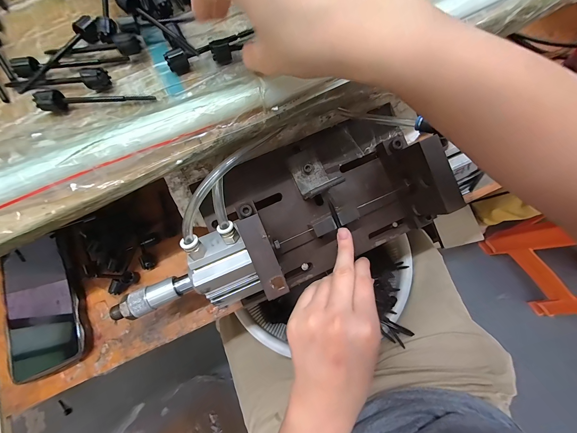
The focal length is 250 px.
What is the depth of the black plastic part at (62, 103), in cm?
19.7
